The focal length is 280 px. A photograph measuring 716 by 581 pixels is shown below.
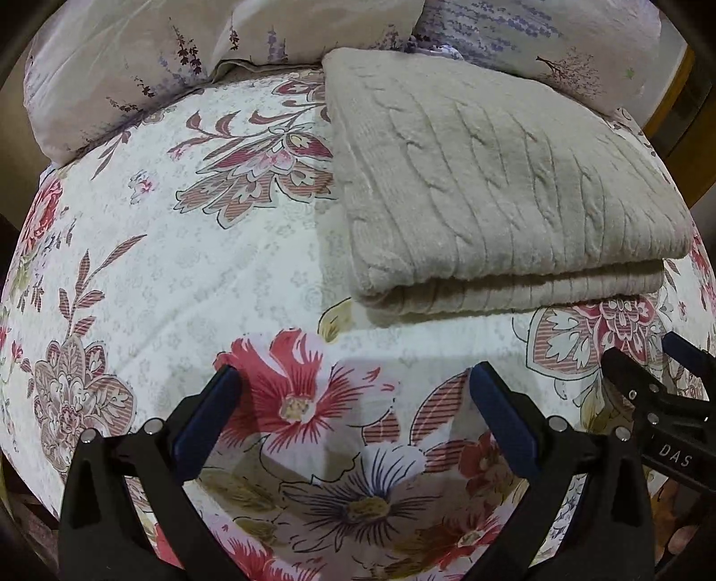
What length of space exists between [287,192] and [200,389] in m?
0.108

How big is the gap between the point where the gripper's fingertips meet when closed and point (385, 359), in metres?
0.028

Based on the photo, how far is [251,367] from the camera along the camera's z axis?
10.4 centimetres

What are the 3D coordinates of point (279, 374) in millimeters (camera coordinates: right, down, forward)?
(-32, 31, 103)

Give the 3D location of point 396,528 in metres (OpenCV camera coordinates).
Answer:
(0.015, 0.092, 0.079)

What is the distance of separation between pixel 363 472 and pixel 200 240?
0.440 feet

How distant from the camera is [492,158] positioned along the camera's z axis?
8.7 centimetres

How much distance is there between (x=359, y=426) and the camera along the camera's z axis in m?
0.096

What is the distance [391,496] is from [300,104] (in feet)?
0.826

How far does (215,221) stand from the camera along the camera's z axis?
5.18 inches

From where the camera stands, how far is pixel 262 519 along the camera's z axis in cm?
7.9

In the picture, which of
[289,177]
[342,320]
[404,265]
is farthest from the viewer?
[289,177]

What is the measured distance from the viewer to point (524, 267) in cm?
9.2

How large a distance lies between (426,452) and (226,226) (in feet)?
0.464

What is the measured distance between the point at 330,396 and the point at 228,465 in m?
0.054

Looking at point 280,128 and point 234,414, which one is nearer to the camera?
point 234,414

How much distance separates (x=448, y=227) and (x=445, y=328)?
4.5 cm

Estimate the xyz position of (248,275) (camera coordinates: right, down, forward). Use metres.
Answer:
(-0.051, -0.010, 0.119)

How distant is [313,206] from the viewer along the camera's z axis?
0.134 meters

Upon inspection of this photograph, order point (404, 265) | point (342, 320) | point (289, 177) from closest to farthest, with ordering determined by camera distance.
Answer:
point (404, 265), point (342, 320), point (289, 177)

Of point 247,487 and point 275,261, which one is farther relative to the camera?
point 275,261

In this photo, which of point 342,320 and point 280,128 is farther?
point 280,128

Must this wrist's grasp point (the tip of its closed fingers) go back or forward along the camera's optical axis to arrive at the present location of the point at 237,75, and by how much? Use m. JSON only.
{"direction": "forward", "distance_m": 0.071}

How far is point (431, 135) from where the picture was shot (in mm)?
88

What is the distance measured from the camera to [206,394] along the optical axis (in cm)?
7.9

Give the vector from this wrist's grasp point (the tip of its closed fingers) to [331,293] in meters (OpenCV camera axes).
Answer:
(-0.011, -0.036, -0.014)

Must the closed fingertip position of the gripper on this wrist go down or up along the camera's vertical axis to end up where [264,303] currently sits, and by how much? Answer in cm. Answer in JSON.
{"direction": "up", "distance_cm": 3.2}
